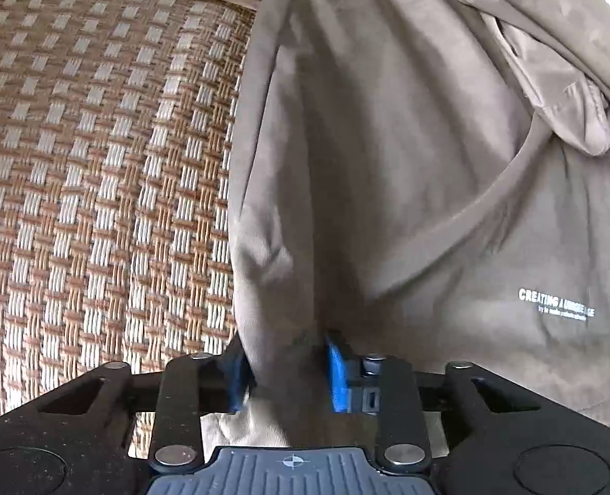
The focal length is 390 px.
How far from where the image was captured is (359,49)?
0.169m

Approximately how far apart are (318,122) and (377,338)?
91 mm

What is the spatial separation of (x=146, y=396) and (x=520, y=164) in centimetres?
18.9

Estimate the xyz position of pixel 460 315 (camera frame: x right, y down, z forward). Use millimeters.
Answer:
(69, 30, 161)

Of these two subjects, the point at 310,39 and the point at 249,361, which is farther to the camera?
the point at 310,39

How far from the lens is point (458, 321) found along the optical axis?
0.525ft

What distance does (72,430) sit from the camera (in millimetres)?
59

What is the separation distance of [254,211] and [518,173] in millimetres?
134

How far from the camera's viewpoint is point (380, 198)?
159mm

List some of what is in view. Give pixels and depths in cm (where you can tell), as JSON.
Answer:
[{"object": "woven mat", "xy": [39, 156]}, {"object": "brown garment", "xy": [431, 187], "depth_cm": 16.5}]

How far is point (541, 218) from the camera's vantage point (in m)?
0.180

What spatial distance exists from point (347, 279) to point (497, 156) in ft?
0.338

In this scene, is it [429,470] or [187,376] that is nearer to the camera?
[429,470]

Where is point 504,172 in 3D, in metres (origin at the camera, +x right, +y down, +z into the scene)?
(0.098, -0.037, 0.171)

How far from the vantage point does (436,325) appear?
0.158 meters

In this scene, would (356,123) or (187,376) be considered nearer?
(187,376)

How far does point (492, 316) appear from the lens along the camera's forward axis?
16.2cm

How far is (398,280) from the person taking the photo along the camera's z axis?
6.08 inches
